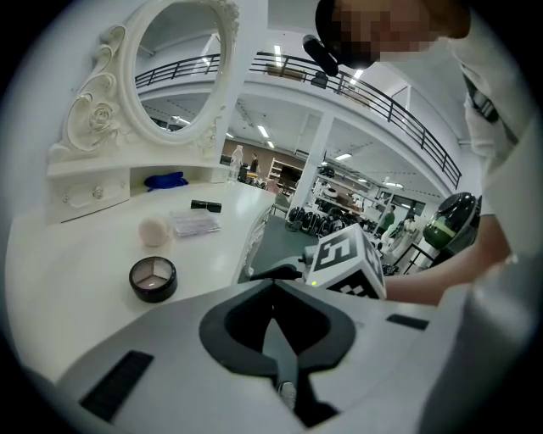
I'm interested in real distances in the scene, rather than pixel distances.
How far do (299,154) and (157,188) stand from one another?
16.710 ft

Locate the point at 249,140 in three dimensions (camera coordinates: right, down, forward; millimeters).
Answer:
(-875, -3193, 4777)

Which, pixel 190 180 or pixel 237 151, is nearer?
pixel 190 180

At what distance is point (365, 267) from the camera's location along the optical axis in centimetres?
8.5

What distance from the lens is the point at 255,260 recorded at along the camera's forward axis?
1.32 metres

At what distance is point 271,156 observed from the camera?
15.750 feet

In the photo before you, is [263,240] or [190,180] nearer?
[190,180]

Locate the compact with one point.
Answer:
(153, 277)

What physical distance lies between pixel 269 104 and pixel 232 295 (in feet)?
12.84

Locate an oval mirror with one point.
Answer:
(174, 73)

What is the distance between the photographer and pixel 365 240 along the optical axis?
116mm

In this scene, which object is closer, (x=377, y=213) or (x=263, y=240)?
(x=263, y=240)

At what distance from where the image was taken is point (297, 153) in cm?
459.8

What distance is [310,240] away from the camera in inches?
89.20

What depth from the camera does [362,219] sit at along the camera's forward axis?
2.85m

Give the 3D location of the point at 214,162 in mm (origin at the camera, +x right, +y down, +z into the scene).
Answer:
(-331, -326, 687)

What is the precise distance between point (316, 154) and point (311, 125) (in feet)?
5.06

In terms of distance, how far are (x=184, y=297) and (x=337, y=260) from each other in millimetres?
157

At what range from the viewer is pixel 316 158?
2.39 metres
